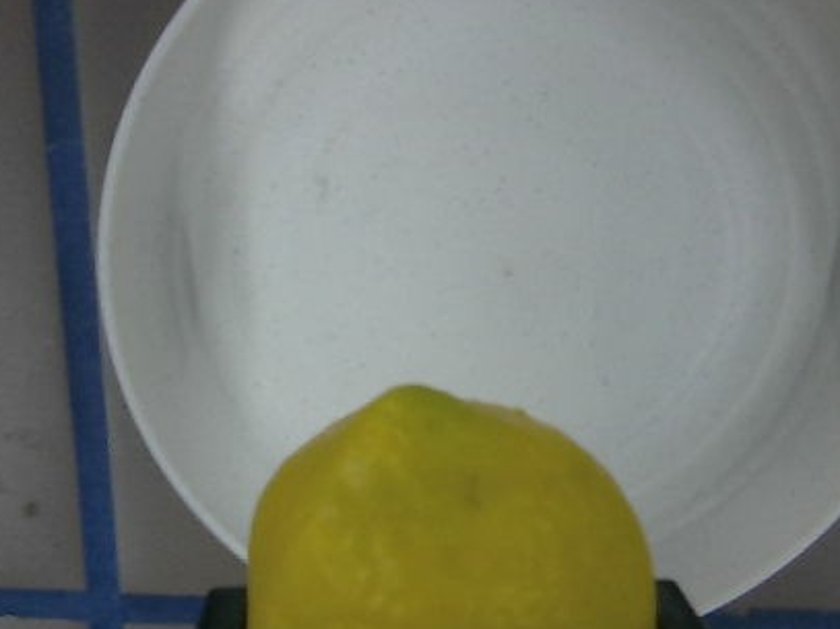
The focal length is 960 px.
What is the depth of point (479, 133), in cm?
23.9
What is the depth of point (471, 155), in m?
0.241
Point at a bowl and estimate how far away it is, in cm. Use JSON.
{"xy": [527, 122], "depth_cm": 23.8}
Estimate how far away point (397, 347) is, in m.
0.255
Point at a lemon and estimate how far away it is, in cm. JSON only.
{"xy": [450, 627], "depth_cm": 11.7}
